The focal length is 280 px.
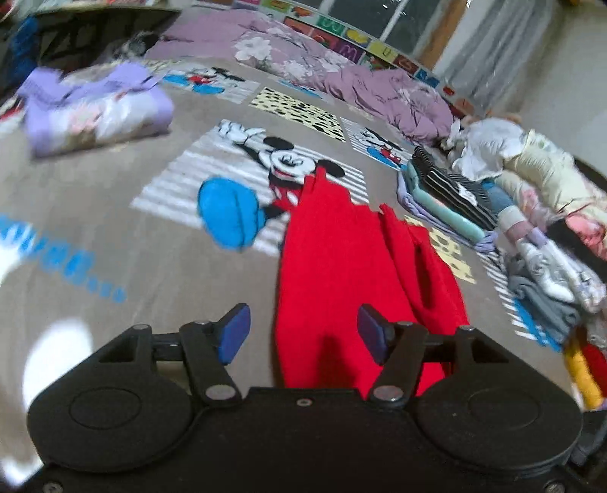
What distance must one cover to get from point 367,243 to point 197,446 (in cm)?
33.0

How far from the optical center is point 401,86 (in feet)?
4.505

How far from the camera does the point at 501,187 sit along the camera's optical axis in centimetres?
89.2

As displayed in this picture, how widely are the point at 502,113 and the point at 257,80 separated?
1585mm

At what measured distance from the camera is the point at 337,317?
0.801 feet

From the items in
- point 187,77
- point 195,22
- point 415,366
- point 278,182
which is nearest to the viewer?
point 415,366

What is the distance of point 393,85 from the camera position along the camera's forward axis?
4.532ft

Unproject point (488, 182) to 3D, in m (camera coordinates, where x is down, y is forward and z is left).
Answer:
(-0.247, 0.940, -0.734)

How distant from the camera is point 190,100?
0.520m

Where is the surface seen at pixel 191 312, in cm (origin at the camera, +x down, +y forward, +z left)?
(5.2, 19.8, 8.6)

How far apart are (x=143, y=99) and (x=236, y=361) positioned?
14.14 inches

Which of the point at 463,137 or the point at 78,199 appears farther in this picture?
the point at 463,137

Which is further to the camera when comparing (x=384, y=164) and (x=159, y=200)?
(x=384, y=164)

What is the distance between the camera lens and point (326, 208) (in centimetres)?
36.3

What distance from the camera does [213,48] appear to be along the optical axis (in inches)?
41.41

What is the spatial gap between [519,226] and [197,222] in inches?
37.20

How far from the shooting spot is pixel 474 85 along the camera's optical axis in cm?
141.7

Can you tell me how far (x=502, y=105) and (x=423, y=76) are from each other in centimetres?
65.5

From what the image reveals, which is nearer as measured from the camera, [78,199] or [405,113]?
[78,199]

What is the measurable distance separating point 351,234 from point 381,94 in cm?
130.0

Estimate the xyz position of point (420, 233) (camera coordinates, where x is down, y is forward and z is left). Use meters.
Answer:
(-0.018, 0.436, -0.189)

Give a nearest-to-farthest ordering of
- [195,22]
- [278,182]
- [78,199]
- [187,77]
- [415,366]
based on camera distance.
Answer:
1. [415,366]
2. [78,199]
3. [278,182]
4. [187,77]
5. [195,22]

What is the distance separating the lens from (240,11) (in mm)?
1133
